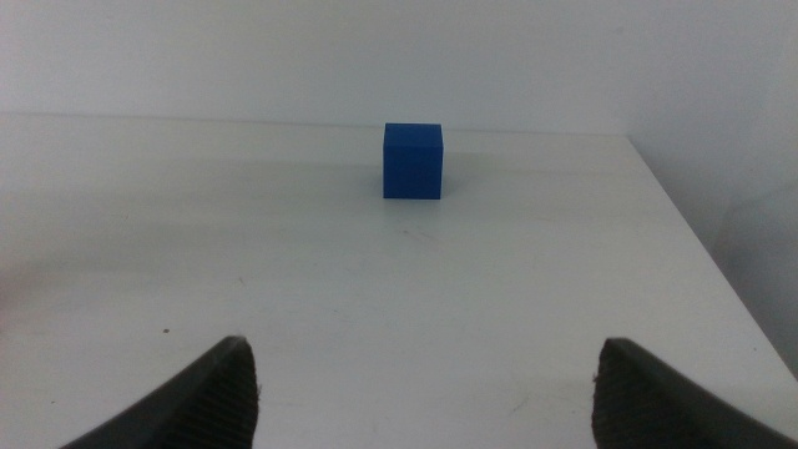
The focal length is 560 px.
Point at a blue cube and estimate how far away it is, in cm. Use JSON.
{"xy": [412, 160], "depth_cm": 47.3}
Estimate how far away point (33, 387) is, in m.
0.307
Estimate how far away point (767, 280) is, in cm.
58.8
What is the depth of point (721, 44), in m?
0.577
